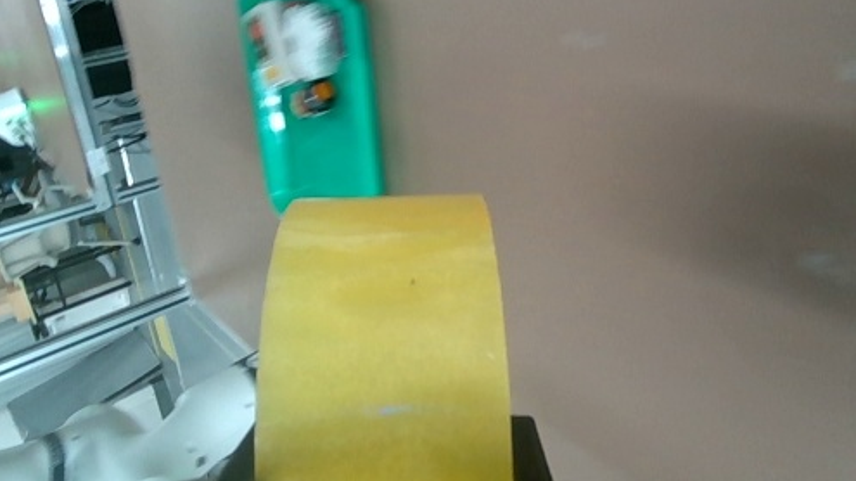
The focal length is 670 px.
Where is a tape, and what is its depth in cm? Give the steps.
Pixel: (384, 473)
Edge pixels: (260, 408), (509, 408)
Apparent size = 509 - 260 = 249 px
Actual size ≈ 4.6 cm
Depth = focal length · actual size / apparent size = 670 · 4.6 / 249 = 12.4 cm
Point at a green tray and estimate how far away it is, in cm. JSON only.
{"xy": [324, 156], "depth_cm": 89.1}
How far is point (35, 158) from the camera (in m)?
2.48
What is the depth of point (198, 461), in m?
0.86
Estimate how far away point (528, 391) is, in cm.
73.2
